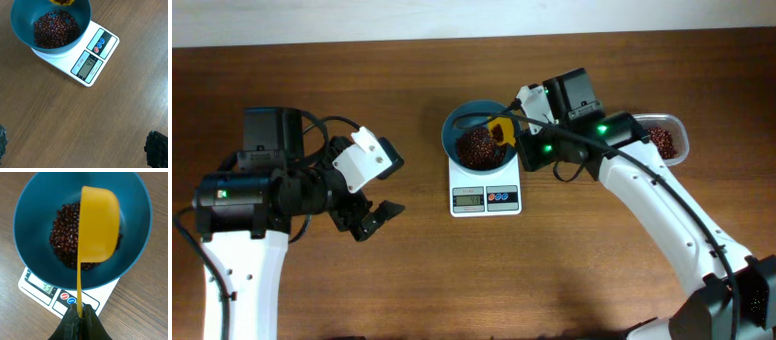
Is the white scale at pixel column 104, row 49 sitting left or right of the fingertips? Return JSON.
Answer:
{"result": "right"}
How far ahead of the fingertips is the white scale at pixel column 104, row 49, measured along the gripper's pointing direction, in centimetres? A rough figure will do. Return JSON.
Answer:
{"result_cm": 31}
